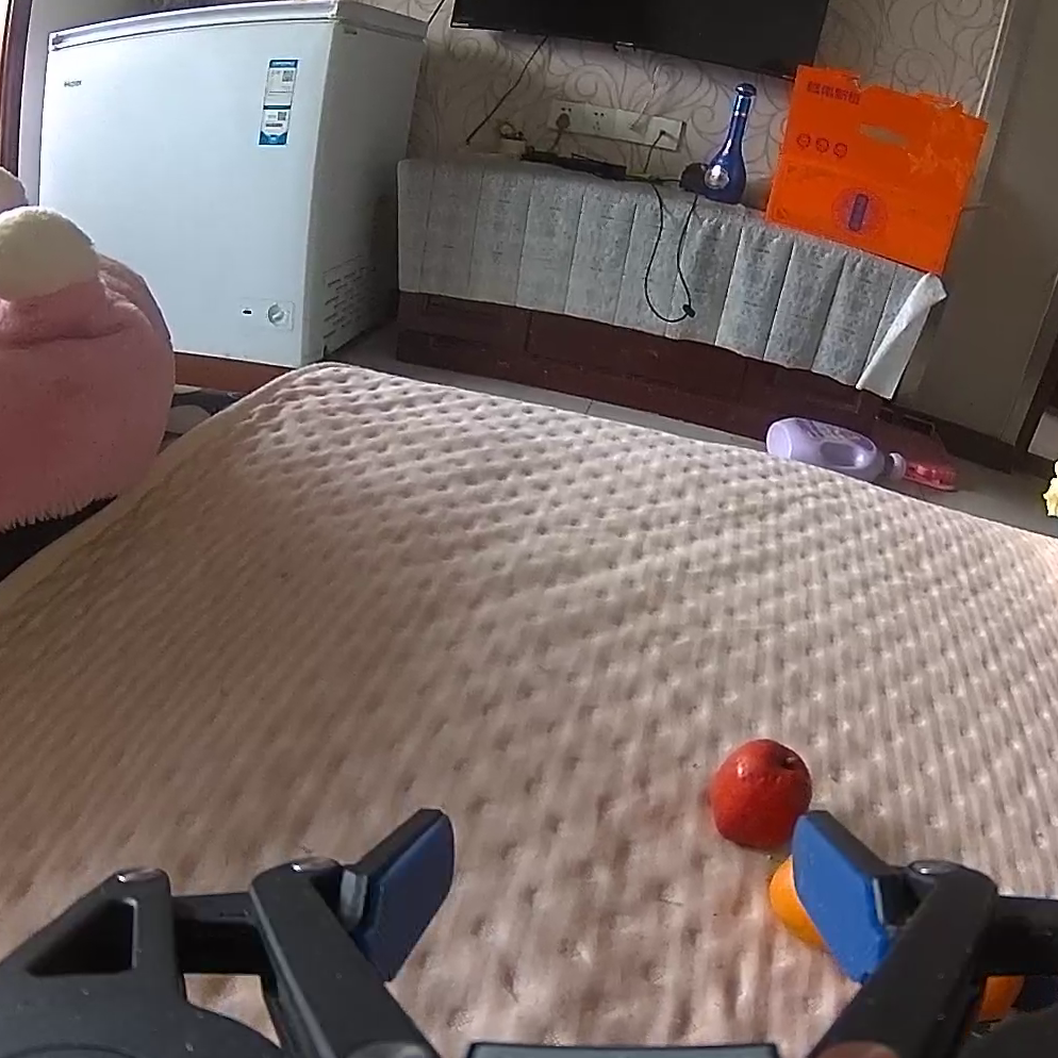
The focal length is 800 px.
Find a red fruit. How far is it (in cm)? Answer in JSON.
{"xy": [760, 792], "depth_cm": 25.0}
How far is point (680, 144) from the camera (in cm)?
176.1
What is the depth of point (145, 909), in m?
0.078
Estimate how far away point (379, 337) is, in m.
1.880
